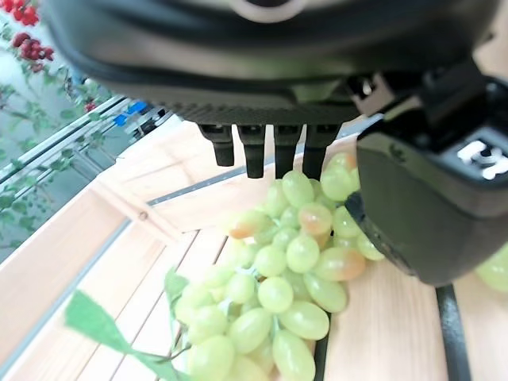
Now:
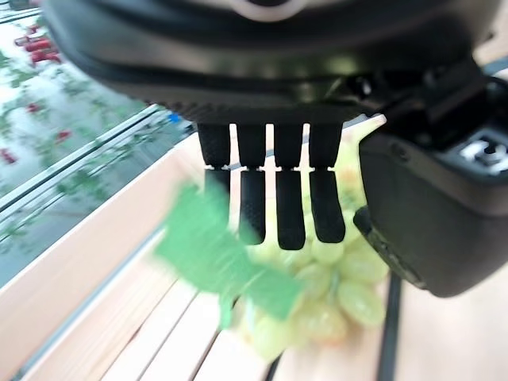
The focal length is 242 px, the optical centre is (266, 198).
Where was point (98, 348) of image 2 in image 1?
out of view
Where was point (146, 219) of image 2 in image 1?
[59, 273]
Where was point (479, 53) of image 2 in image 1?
hidden
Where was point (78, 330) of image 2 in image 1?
out of view
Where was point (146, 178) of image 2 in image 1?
[56, 225]
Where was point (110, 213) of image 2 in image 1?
[11, 275]
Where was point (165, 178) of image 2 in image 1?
[82, 220]
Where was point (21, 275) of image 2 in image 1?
out of view
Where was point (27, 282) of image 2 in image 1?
out of view
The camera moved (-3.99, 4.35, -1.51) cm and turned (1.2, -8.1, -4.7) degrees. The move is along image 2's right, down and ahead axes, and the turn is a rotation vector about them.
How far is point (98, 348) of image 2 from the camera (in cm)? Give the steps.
Same point in image 1: out of view, so can't triangulate
Depth by eye ≈ 24.5 cm
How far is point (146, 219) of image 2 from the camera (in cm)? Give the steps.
Same point in image 1: (59, 273)
Lens distortion: small
With the camera's turn undone = (59, 273) rotated by (-1.2, 8.1, 4.7) degrees = (106, 256)
Shift in x = 106 − 146 = -40 px
Pixels from centre = 106 − 266 = -160 px
Depth = (focal length × move right − pixels from centre × move ahead) ÷ shift = (242 × (-3.99) − (-160) × (-1.51)) ÷ (-40) = (-965.58 − 241.6) ÷ (-40) = -1207.18 ÷ (-40) = 30.2 cm
